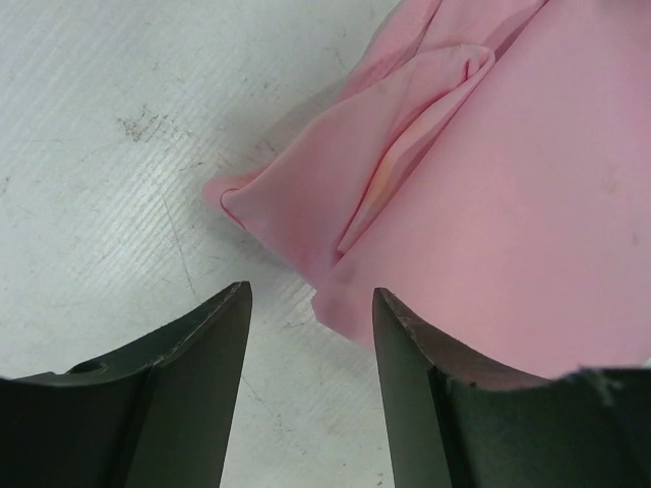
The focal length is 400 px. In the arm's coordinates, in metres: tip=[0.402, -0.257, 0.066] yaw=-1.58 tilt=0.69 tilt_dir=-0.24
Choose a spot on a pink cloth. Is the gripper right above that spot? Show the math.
Pink cloth: pixel (471, 180)
Where the gripper would land: (298, 266)
Gap right in the image: about 0.080 m
Gap up in the image: about 0.041 m
Image right, in the arm's axes = (cos(yaw), sin(yaw)) = (cos(-1.58), sin(-1.58)) = (-0.009, -1.000)
Image up, in the arm's axes = (-sin(yaw), cos(yaw)) = (1.000, -0.009)
Move = gap right * image right + gap up * image up = 0.080 * (-0.009, -1.000) + 0.041 * (1.000, -0.009) = (0.040, -0.080) m
Target = tip + move = (0.402, -0.257) + (0.040, -0.080) = (0.442, -0.337) m
Length of the move = sqrt(0.040^2 + (-0.080)^2) = 0.089 m
Lined up (within 0.02 m)? 0.089 >= 0.02, so no
